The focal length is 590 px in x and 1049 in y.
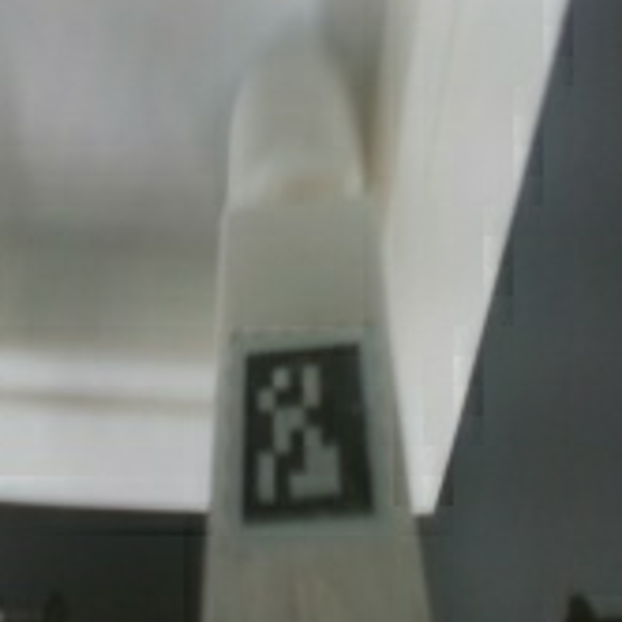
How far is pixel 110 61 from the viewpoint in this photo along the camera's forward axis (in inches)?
5.46

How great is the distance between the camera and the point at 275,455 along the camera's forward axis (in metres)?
0.095

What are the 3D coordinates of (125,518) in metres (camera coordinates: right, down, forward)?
(-0.064, 0.041, 0.202)

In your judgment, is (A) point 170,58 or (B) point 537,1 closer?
(B) point 537,1

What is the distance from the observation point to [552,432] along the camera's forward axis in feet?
0.664

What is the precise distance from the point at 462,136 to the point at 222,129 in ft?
0.192

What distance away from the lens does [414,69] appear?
0.117 m

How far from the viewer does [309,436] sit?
96 millimetres

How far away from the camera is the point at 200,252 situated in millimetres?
160

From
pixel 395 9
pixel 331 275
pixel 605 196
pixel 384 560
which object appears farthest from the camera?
pixel 605 196

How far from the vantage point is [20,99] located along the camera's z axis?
0.140 metres

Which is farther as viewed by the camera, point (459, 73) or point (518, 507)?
point (518, 507)

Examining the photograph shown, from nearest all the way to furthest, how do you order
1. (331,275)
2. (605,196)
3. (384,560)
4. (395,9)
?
1. (384,560)
2. (331,275)
3. (395,9)
4. (605,196)

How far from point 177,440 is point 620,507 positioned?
0.162m

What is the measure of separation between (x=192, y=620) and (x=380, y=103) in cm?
14.2

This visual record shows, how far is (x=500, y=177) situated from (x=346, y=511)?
0.061 m

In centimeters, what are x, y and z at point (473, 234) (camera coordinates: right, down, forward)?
(3.6, -1.0, 13.3)

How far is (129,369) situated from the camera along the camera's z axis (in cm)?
14.3

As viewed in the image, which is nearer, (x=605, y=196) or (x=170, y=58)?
(x=170, y=58)

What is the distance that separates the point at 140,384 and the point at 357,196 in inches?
2.38

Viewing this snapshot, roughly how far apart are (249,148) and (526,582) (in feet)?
0.522

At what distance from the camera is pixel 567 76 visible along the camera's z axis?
0.501ft

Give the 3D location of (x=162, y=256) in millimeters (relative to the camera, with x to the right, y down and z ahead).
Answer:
(-40, -8, 160)
